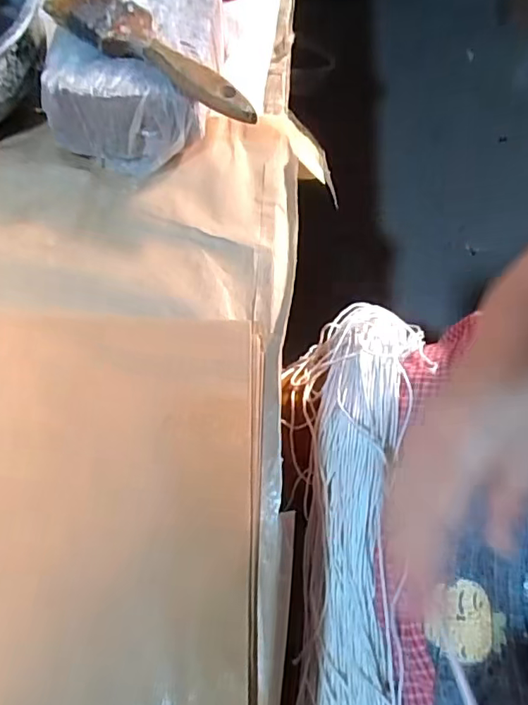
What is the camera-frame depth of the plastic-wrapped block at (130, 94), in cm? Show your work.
Edges: (42, 73), (198, 135)
True size across the view ≈ 12.6 cm
Size in the image = √((198 − 42)² + (135 − 73)²) = 168 px
Focal length ≈ 530 px
Depth = focal length × true size / size in the image = 530 × 12.6 / 168 = 39.8 cm
